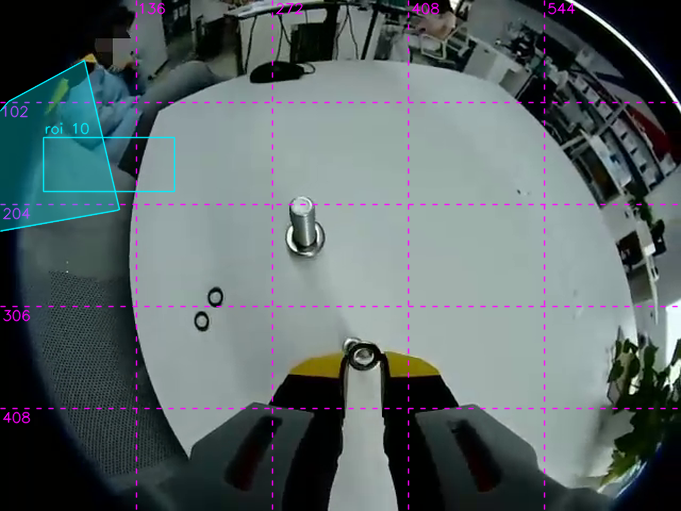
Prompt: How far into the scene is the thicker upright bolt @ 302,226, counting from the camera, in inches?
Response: 6.6 inches.

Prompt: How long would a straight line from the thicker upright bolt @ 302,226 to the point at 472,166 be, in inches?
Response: 11.6 inches.

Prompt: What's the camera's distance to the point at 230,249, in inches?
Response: 7.8 inches.

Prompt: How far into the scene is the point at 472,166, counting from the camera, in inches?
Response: 12.2 inches.

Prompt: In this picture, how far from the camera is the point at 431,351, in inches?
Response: 7.7 inches.

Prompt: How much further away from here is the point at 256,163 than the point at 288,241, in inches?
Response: 1.8 inches.

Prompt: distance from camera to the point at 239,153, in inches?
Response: 9.6 inches.

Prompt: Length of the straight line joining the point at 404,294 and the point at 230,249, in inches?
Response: 7.0 inches.

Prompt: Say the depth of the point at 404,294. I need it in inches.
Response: 8.4 inches.

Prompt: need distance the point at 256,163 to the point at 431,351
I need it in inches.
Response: 11.4 inches.

